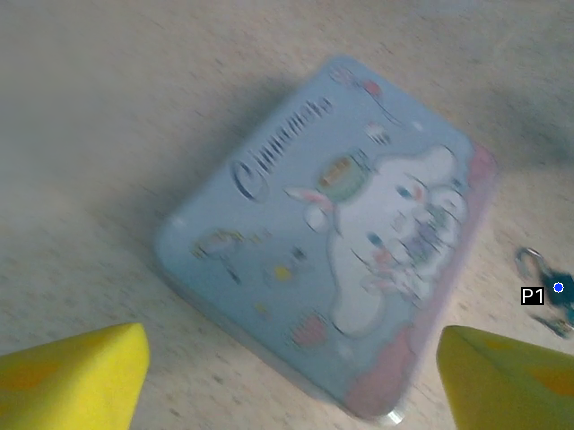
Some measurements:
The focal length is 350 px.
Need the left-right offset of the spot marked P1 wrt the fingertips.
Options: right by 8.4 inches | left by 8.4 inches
right by 8.4 inches
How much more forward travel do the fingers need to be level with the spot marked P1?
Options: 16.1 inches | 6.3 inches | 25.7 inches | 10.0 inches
6.3 inches
